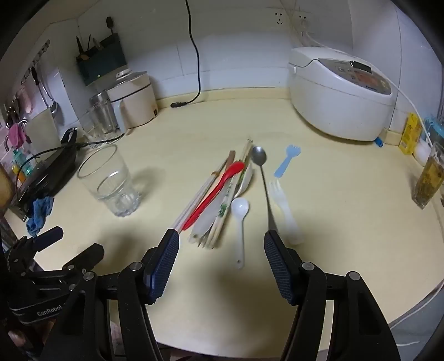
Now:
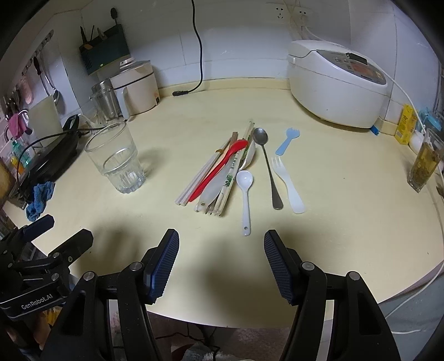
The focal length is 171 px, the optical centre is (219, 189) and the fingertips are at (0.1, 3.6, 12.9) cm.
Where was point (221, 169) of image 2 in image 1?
[215, 196]
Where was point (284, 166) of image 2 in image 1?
[283, 190]
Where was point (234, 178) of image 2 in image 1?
[229, 207]
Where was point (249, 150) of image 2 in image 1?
[246, 173]
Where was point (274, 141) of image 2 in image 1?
[273, 161]
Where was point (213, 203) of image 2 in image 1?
[206, 234]
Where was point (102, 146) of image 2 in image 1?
[93, 173]
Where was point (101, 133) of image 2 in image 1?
[93, 155]
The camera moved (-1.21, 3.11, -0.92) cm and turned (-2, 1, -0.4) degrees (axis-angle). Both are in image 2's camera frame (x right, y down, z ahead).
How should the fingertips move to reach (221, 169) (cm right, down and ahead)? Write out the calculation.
Match in image 1: (215, 196)
Lens distortion: small
Corrected for the turn = (215, 196) rotated by (2, -1, 0.4) degrees = (212, 190)
Shift in y = 190 - 169 = 21 px
Pixels from centre = 190 - 189 = 1 px
Depth = (focal length · move down - pixels from centre · move ahead) / shift = (171 · 3.11 - 1 · (-0.92)) / 21 = (531.81 - (-0.92)) / 21 = 532.73 / 21 = 25.4 cm
Right of the camera = (x - centre x) · depth / focal length = (221 - 219) · 25.4 / 171 = 0.3 cm
Down from the camera = (y - centre y) · depth / focal length = (169 - 189) · 25.4 / 171 = -3.0 cm
From the fingertips = (right, down, depth) - fingertips = (0.3, -3.0, 25.4) - (0.1, 3.6, 12.9) = (0.2, -6.6, 12.5) cm
Between the fingers? no
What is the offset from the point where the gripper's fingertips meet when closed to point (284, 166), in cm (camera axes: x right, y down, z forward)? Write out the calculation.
Match in image 1: (283, 190)
Lens distortion: too large to triangulate
Depth ≈ 26.7 cm
Right of the camera ≈ 10.8 cm
Down from the camera ≈ -3.8 cm
From the fingertips = (right, down, depth) - fingertips = (10.8, -3.8, 26.7) - (0.1, 3.6, 12.9) = (10.7, -7.4, 13.8) cm
Between the fingers? no
